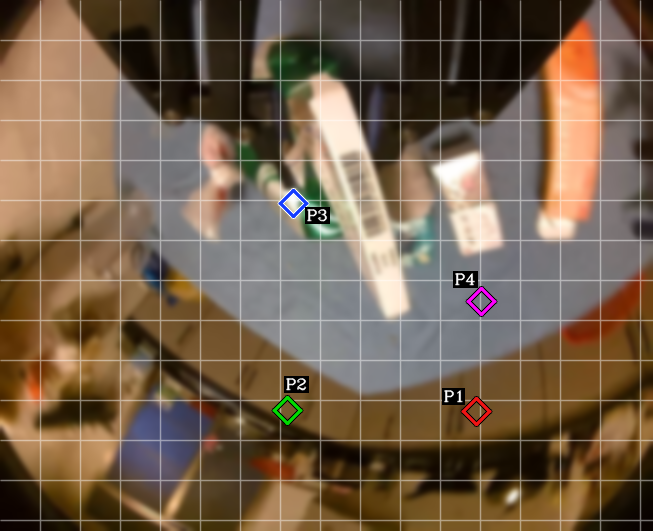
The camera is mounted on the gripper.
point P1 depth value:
713 mm
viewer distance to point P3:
186 mm
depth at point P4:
241 mm
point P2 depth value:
1166 mm
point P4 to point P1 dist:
851 mm
